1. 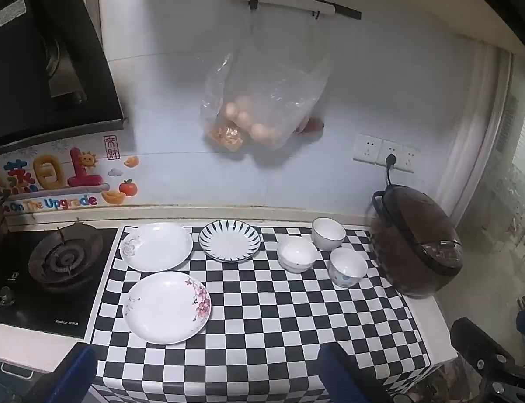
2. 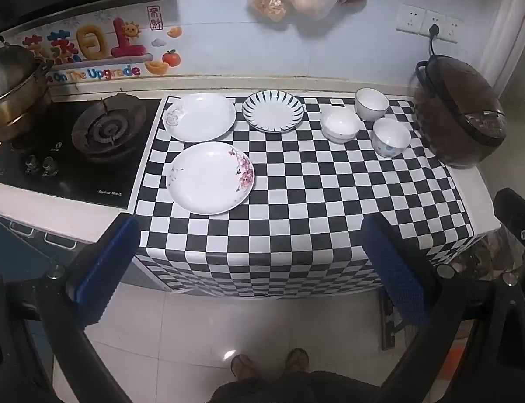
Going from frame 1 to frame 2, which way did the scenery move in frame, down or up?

up

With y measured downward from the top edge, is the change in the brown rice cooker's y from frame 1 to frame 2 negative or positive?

negative

